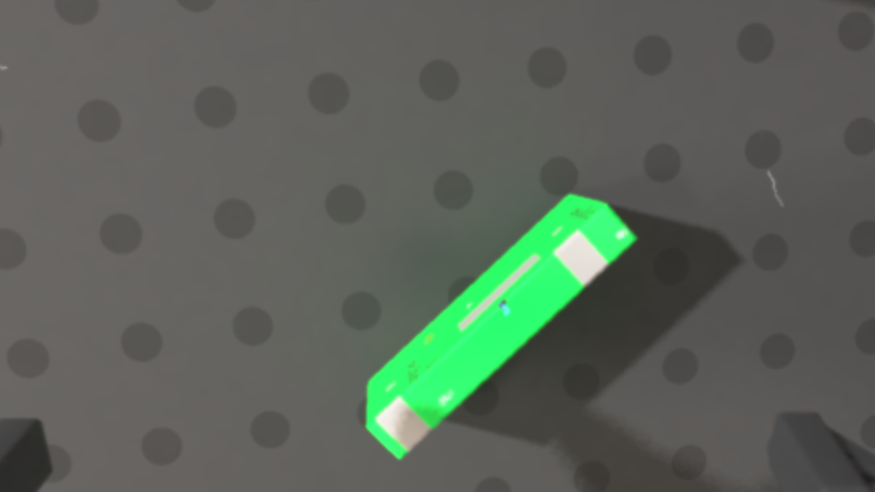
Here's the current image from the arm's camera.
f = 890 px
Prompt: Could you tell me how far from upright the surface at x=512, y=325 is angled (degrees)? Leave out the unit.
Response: 90

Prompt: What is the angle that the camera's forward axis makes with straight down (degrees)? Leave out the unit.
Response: 7

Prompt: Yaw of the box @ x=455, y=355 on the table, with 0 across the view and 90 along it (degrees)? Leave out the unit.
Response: 43

